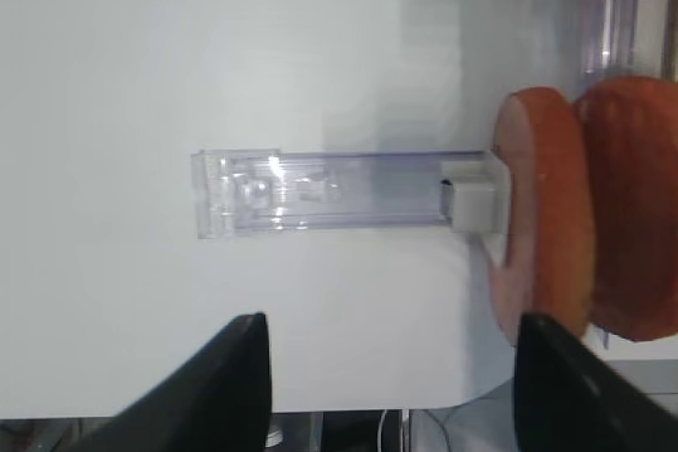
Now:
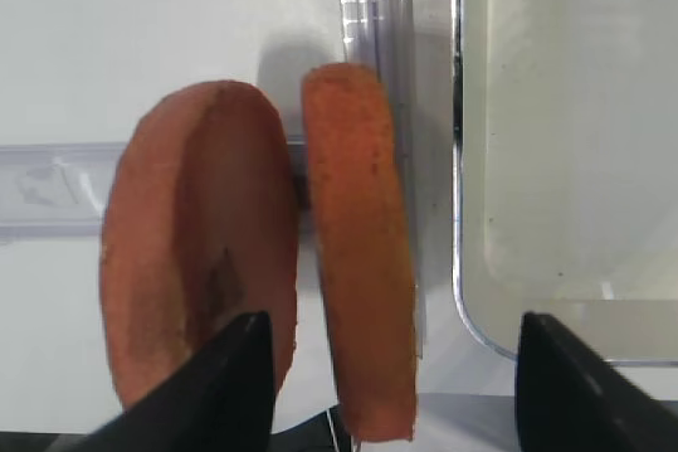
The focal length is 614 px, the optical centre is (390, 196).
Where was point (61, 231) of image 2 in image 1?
[323, 223]
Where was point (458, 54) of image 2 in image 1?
hidden
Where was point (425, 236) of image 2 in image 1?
hidden
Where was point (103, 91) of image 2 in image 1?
[381, 110]
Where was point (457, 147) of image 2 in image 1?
hidden
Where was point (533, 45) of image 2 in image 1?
out of view
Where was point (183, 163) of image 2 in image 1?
[576, 125]
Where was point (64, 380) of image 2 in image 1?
[295, 359]
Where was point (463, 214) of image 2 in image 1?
hidden
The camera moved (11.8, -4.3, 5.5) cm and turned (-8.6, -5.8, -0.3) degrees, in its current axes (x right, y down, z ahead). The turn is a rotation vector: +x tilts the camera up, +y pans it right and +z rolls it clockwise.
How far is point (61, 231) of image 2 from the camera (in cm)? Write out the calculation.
Same point in image 1: (323, 223)
Lens distortion: small
Without the rotation = (323, 223) rotated by (8.6, 5.8, 0.3) degrees = (385, 130)
Parallax in x = 385 − 61 = 324 px
Pixels from centre = 385 − 390 = -5 px
Depth = (focal length × move right − pixels from centre × move ahead) ÷ parallax = (614 × 11.8 − (-5) × 5.5) ÷ 324 = (7245.2 − (-27.5)) ÷ 324 = 7272.7 ÷ 324 = 22.4 cm
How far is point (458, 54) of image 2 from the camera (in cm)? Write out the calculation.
Same point in image 1: hidden, so can't triangulate
Depth ≈ 18.2 cm
